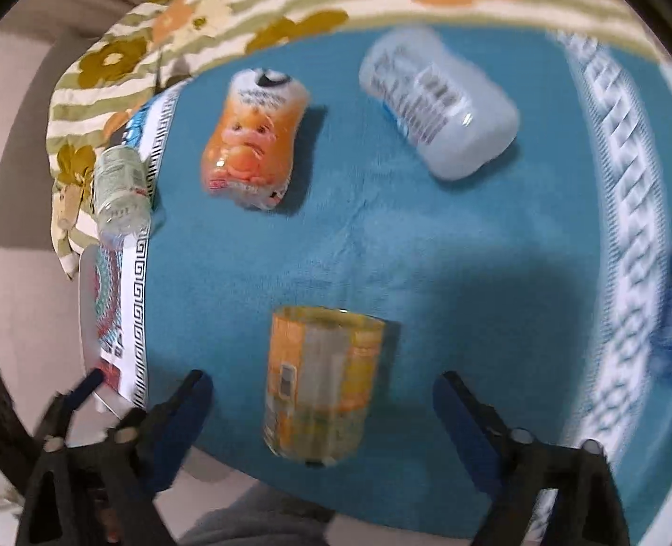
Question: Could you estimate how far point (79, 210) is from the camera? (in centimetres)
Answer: It's about 71.9cm away.

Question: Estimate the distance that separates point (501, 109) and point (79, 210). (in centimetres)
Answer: The distance is about 117.6cm.

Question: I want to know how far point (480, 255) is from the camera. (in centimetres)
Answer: Its depth is about 15.3cm.

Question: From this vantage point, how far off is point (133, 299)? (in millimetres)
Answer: It's about 275mm away.

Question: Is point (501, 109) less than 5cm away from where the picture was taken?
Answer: Nope

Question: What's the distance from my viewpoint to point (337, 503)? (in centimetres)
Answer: About 17.6cm.

